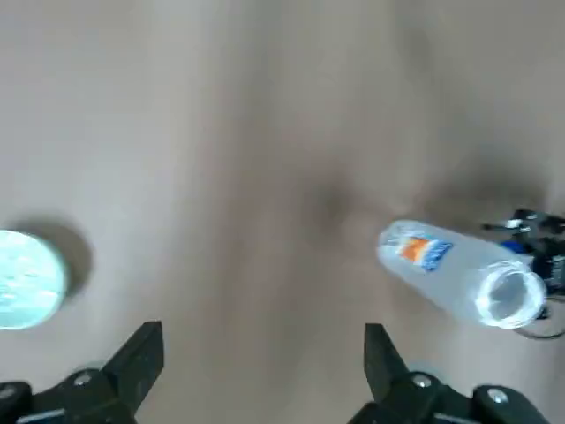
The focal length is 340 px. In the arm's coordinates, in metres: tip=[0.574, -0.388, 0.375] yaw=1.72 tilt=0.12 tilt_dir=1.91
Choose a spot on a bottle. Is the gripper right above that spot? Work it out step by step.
Bottle: pixel (470, 276)
Where the gripper would land: (253, 224)
Gap right in the picture: about 0.210 m
Gap up in the picture: about -0.028 m
Picture right, in the arm's axes = (cos(yaw), sin(yaw)) = (cos(1.72), sin(1.72)) = (-0.149, 0.989)
Picture up, in the arm's axes = (-sin(yaw), cos(yaw)) = (-0.989, -0.149)
Move = gap right * picture right + gap up * picture up = 0.210 * (-0.149, 0.989) + (-0.028) * (-0.989, -0.149) = (-0.004, 0.212) m
Goal = tip + move = (0.574, -0.388) + (-0.004, 0.212) = (0.570, -0.176) m
Length of the move = sqrt((-0.004)^2 + 0.212^2) = 0.212 m
Lined up (within 0.02 m)? 0.212 >= 0.02, so no
